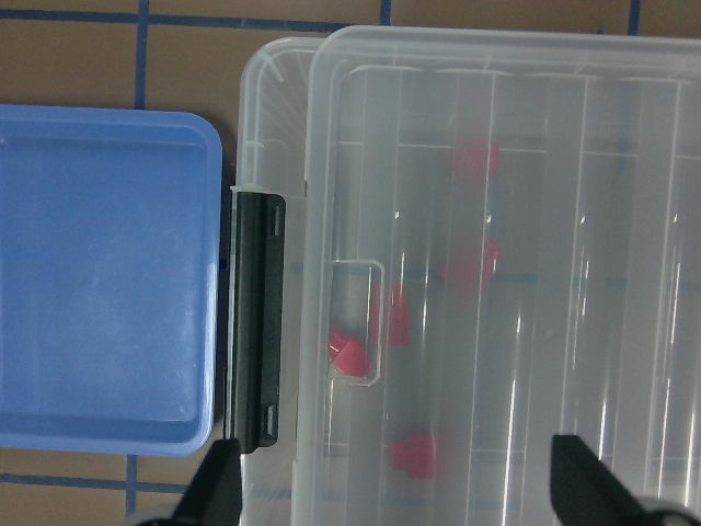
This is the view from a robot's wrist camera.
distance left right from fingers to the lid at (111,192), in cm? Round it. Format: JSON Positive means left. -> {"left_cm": 26}
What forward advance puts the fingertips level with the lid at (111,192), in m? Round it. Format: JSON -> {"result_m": 0.36}
